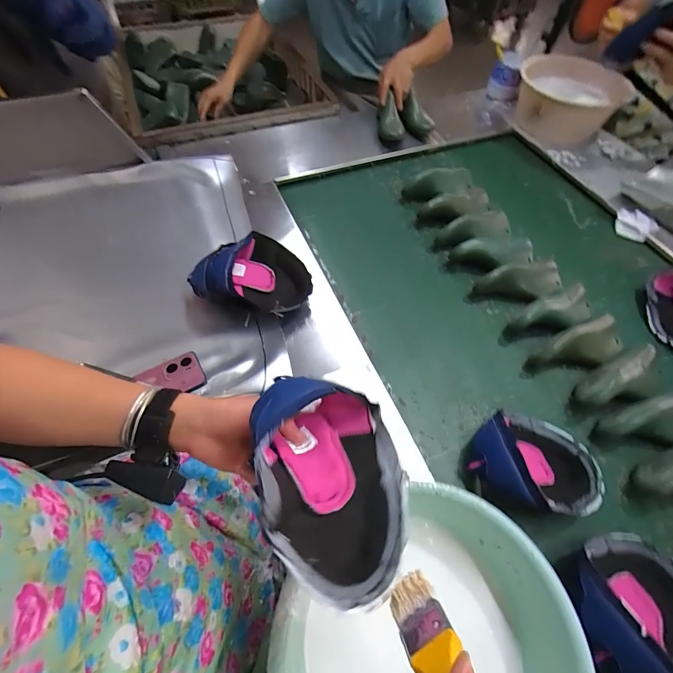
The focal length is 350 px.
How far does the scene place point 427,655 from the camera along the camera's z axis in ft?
0.717

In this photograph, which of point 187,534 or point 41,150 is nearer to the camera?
point 187,534

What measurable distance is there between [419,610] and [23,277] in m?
0.884

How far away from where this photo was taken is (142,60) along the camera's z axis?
125.0 cm

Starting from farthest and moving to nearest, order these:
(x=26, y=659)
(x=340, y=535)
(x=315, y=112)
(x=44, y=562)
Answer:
(x=315, y=112), (x=340, y=535), (x=44, y=562), (x=26, y=659)

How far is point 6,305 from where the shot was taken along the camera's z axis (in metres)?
0.650

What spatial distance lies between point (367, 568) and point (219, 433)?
7.03 inches

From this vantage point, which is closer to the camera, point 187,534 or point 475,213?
point 187,534

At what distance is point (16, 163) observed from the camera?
30.01 inches

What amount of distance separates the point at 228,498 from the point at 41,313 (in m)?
0.520

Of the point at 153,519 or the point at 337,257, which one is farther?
the point at 337,257

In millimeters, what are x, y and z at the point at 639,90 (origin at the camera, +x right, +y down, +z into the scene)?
(893, -724, 1022)

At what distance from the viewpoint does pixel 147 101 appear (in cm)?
115.9

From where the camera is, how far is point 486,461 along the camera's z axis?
1.712 feet

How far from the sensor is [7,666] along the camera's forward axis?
0.513ft

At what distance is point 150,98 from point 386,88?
0.775 m

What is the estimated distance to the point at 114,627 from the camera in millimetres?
249

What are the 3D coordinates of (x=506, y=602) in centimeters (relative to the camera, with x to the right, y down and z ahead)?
(20.5, 32.0, 41.9)

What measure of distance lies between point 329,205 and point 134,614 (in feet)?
2.744

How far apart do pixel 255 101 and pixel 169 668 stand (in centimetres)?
160.1

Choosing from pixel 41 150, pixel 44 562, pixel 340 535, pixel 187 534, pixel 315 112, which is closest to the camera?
pixel 44 562

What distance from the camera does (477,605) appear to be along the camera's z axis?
1.439ft

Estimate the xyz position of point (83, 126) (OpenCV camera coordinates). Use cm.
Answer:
(-53.7, -44.5, 73.6)
